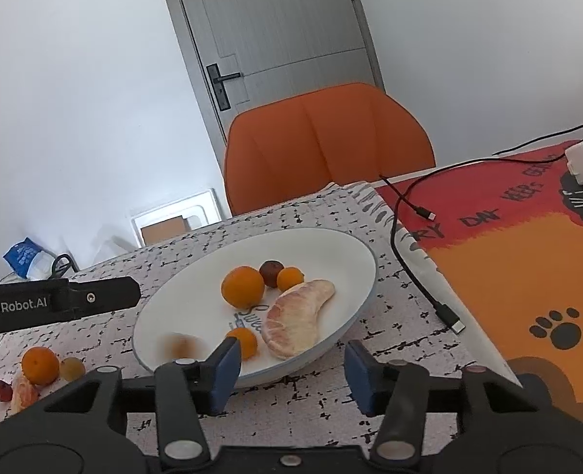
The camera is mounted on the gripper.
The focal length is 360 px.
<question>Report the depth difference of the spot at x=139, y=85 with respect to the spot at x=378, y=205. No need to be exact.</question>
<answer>4 feet</answer>
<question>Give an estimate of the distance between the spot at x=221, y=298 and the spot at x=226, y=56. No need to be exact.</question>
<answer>5 feet</answer>
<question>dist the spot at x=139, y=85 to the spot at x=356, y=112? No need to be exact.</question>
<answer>4 feet</answer>
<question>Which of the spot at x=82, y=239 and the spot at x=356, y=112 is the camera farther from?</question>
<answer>the spot at x=82, y=239</answer>
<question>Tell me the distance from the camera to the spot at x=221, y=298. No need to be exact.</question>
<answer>1 foot</answer>
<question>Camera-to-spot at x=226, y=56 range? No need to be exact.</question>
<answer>5 feet</answer>
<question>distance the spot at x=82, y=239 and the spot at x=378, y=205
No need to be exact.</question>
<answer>6 feet</answer>
